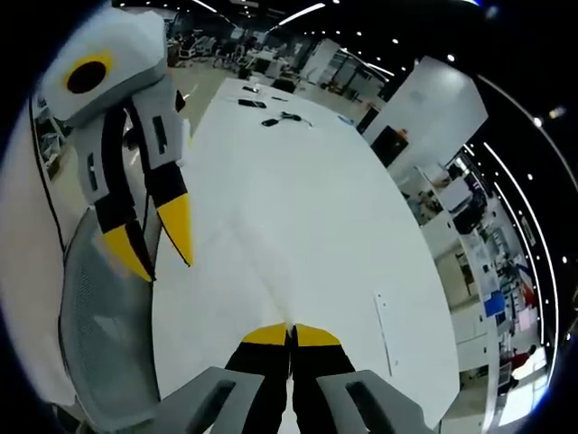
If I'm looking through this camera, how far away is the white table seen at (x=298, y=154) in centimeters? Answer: 75.9 cm
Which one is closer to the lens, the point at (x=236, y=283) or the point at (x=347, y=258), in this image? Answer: The point at (x=236, y=283)
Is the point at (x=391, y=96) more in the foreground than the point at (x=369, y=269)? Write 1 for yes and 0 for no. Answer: 0
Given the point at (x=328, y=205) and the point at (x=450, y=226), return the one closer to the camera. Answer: The point at (x=328, y=205)
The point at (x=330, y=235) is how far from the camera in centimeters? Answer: 57.3 cm
